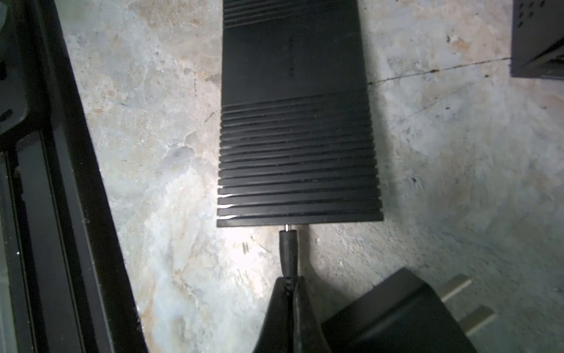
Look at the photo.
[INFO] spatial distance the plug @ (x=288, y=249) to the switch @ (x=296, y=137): 5 centimeters
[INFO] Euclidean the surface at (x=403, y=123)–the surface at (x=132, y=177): 16 centimeters
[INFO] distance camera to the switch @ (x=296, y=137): 10 centimeters
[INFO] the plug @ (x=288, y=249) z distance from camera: 9 centimeters
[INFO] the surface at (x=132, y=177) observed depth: 12 centimeters
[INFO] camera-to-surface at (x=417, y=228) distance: 9 centimeters
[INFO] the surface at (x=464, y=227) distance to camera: 9 centimeters
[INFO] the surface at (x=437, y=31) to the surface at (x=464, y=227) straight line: 10 centimeters
